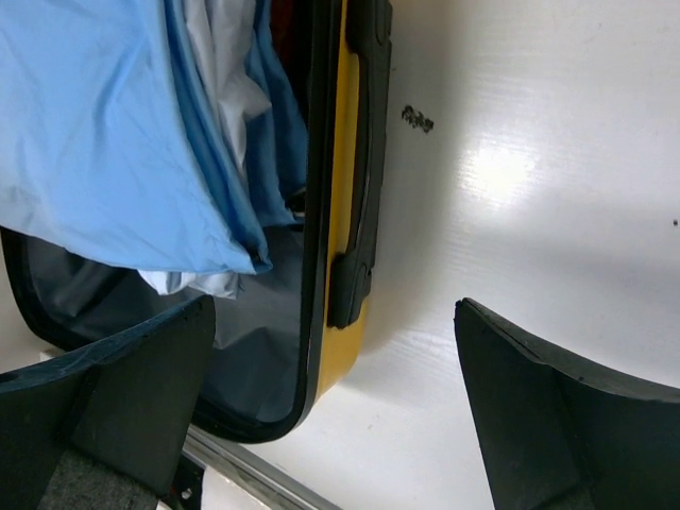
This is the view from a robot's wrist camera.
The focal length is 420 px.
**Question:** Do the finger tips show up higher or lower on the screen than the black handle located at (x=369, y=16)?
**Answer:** Lower.

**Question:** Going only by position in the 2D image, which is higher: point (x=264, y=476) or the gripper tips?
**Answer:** The gripper tips.

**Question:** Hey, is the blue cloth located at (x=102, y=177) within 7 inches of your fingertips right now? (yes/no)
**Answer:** No.

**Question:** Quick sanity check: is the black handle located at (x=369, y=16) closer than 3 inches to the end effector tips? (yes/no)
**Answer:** No.

